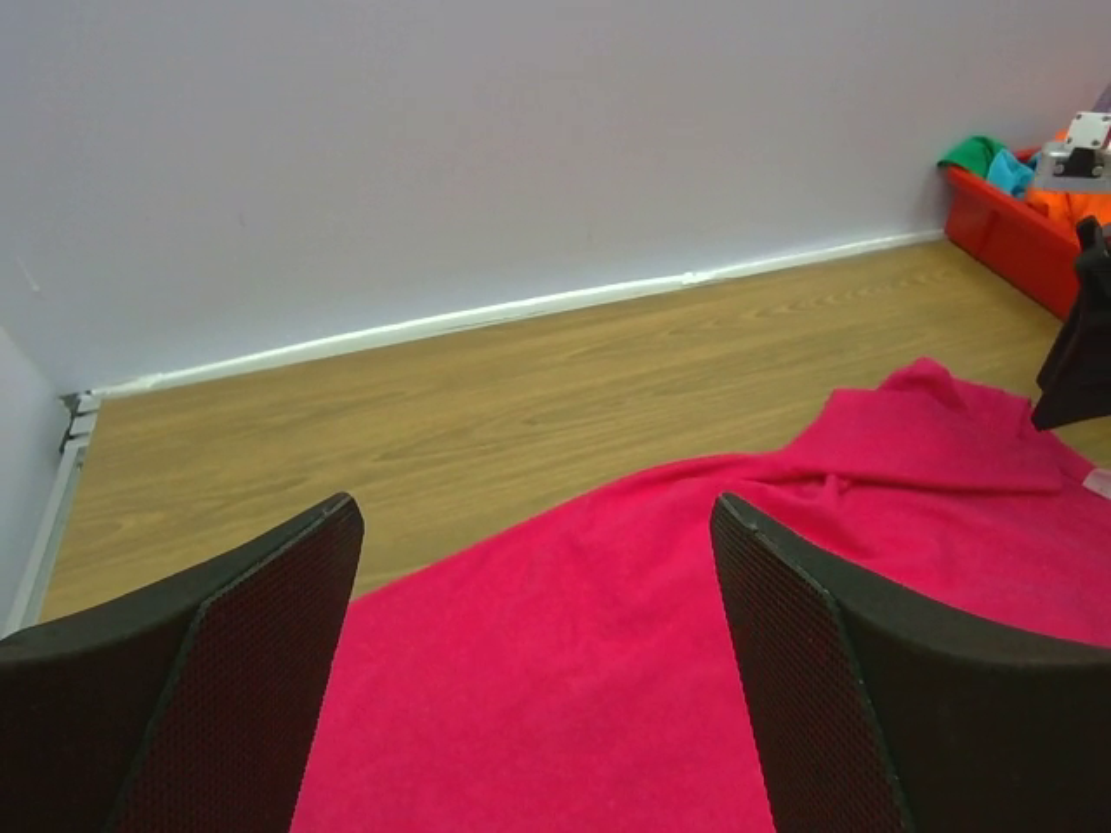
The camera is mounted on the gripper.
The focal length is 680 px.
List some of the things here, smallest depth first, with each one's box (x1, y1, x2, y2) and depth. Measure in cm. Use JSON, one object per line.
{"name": "pink cloth", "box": [293, 361, 1111, 833], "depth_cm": 40.7}
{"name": "red plastic bin", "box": [944, 167, 1080, 319], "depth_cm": 64.0}
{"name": "green cloth", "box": [937, 135, 1007, 179], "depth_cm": 69.6}

